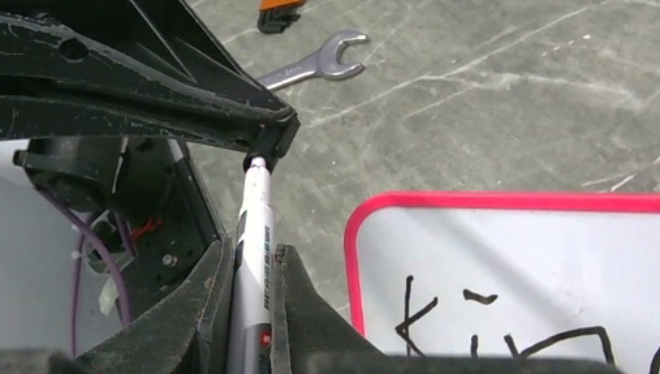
the depth at the surface at <324, 248>, in inches? Just the number.
Answer: 17.9
Need the closer of the surface at <362, 296> and the surface at <11, 111> to the camera.
Answer: surface at <11, 111>
does the camera sit more than 10in from the surface at <285, 179>
Answer: Yes.
Of the two, the surface at <37, 220> and the surface at <452, 103>, which is closest to the camera?
Answer: surface at <452, 103>
How far off is the surface at <177, 124> from whoever took this picture, in inches? Just the number.
Answer: 8.2
